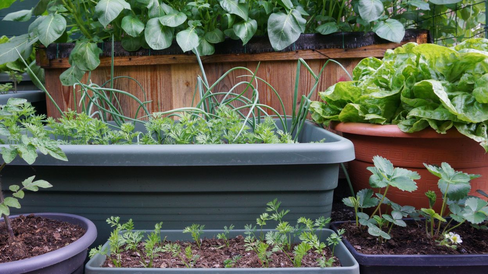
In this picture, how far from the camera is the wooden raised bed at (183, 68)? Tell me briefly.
The camera is 143 centimeters from the wooden raised bed at (183, 68).
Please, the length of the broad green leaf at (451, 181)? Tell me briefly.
It measures roughly 10 centimeters.
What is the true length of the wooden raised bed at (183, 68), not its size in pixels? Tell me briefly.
About 120 centimeters.
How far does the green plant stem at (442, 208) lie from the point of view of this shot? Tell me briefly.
It's about 87 centimeters away.
